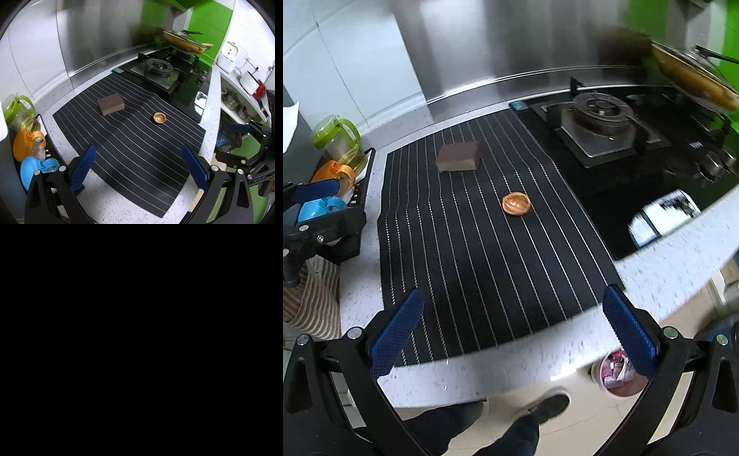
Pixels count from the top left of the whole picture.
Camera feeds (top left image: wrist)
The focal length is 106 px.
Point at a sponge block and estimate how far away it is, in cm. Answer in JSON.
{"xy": [111, 104], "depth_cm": 29.2}
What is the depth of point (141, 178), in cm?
21.3
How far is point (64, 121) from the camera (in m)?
0.267
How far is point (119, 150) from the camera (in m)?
0.247
